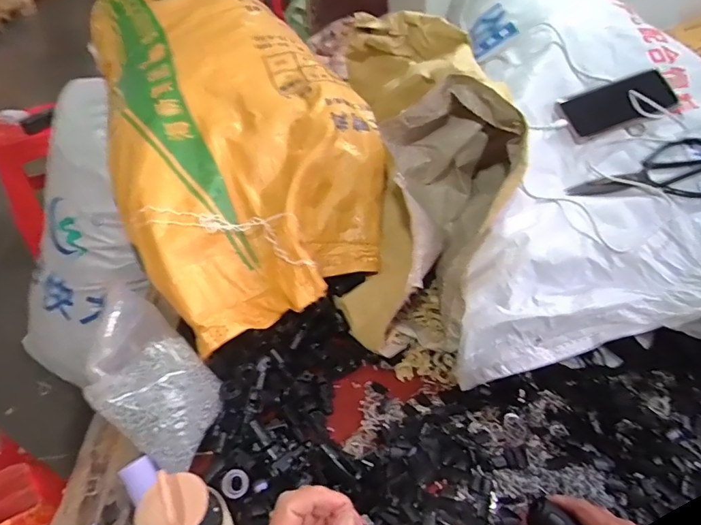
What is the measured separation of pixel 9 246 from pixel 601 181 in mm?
1967

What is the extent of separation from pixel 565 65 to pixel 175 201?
59.6 centimetres

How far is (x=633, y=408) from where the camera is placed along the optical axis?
1.913ft

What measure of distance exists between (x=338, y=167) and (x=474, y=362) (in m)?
0.309

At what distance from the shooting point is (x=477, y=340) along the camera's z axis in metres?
0.582

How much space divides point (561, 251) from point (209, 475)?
49.0 centimetres

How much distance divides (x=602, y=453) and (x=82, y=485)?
0.575 meters

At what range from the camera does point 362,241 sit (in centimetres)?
68.2

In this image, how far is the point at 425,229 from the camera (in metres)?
0.580

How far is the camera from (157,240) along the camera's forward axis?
0.603m

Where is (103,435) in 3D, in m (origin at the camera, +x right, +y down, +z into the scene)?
(-0.289, 0.202, 0.567)

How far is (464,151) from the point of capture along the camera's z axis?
0.613m

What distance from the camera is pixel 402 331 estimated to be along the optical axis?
65.8 centimetres

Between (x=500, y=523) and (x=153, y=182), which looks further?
(x=153, y=182)

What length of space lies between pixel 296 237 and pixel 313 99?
224mm

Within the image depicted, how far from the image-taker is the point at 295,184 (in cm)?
65.2

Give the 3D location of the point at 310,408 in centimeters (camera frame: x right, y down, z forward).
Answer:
(-5.0, 18.2, 60.2)

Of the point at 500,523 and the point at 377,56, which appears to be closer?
the point at 500,523

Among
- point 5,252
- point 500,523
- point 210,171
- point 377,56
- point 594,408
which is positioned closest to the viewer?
point 500,523

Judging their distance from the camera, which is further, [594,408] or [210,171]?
[210,171]

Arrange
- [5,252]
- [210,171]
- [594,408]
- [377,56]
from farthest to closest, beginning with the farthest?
[5,252]
[377,56]
[210,171]
[594,408]

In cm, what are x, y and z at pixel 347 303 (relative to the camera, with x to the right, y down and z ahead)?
(-0.5, 5.8, 68.2)

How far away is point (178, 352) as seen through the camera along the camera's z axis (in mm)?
566
